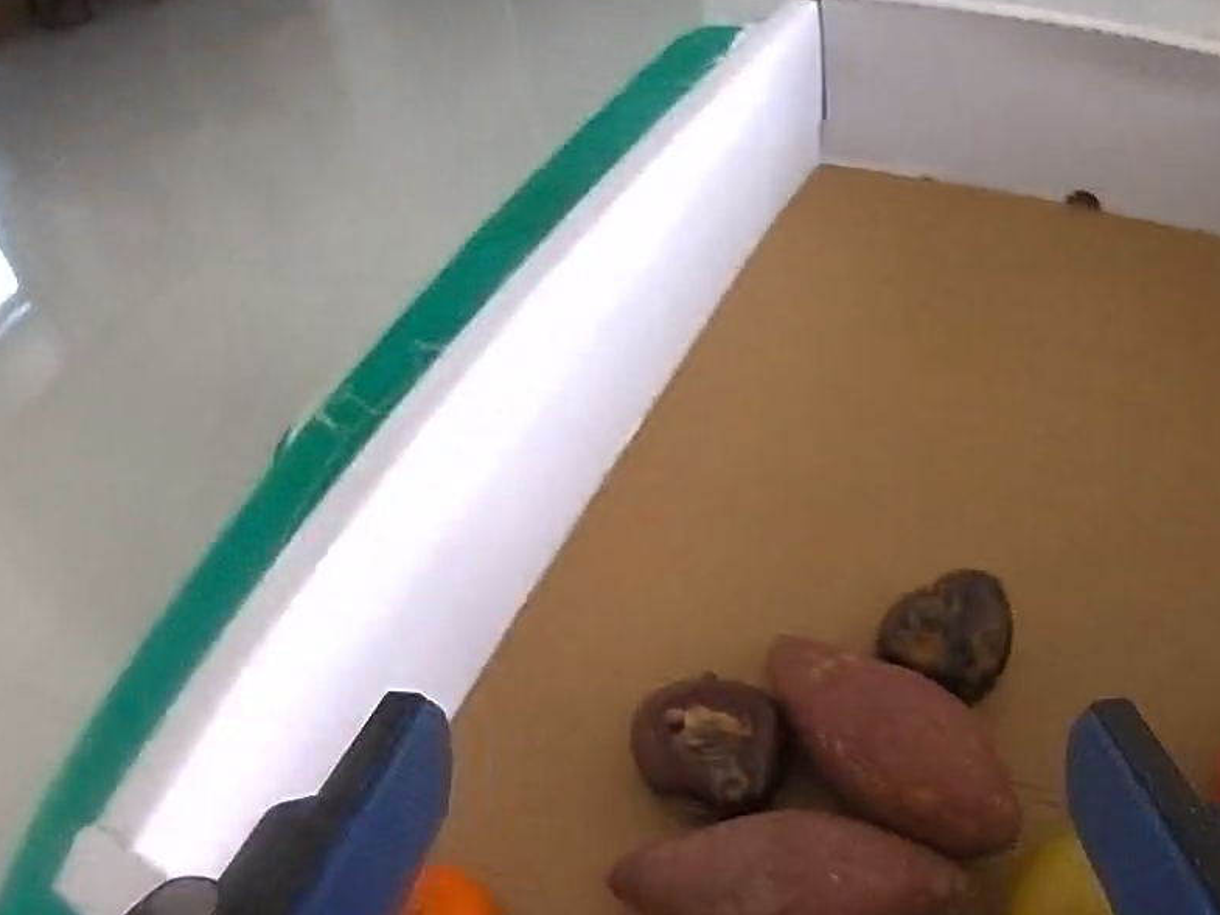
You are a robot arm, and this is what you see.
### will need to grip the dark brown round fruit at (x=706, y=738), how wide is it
4.4 centimeters

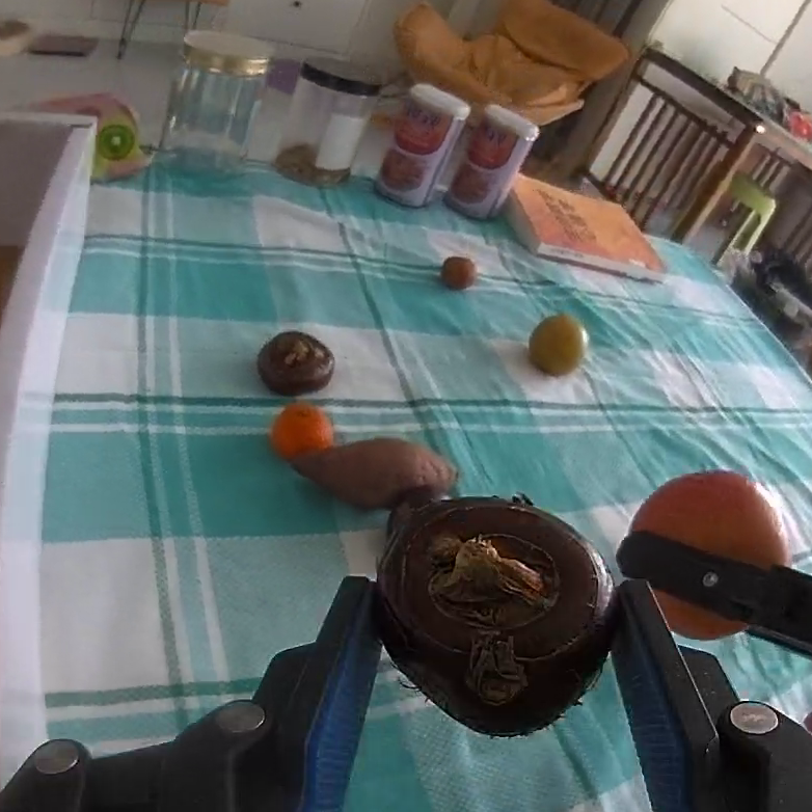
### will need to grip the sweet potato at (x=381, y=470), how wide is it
3.8 centimeters

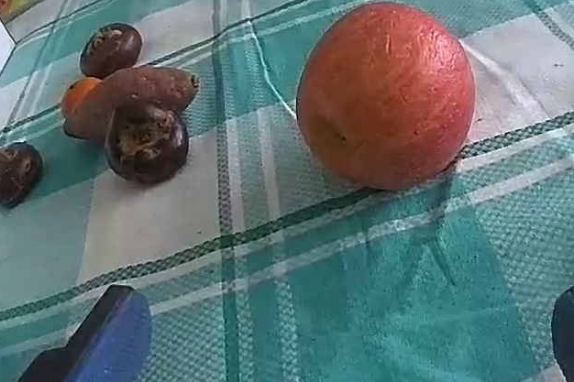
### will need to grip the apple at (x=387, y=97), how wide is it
6.4 centimeters

